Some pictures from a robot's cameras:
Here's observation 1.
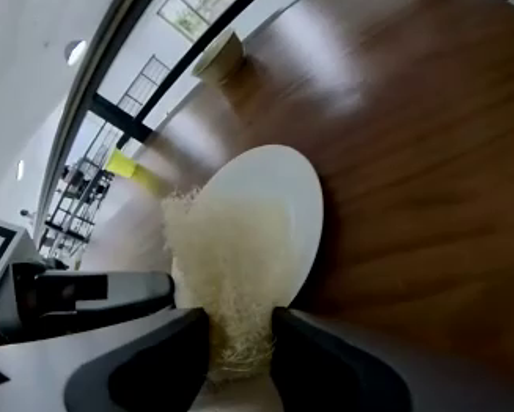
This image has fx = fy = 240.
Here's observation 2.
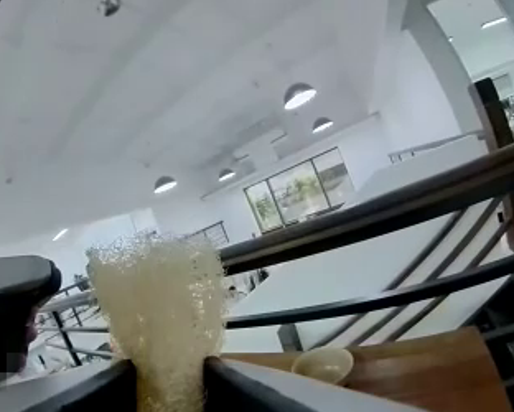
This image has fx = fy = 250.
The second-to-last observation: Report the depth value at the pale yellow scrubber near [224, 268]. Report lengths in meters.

0.105 meters

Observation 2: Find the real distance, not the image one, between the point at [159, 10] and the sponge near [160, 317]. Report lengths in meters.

3.556 meters

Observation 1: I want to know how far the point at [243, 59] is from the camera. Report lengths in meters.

0.371 meters

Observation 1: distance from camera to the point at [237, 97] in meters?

0.313 meters

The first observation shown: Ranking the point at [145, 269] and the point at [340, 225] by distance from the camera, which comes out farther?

the point at [145, 269]

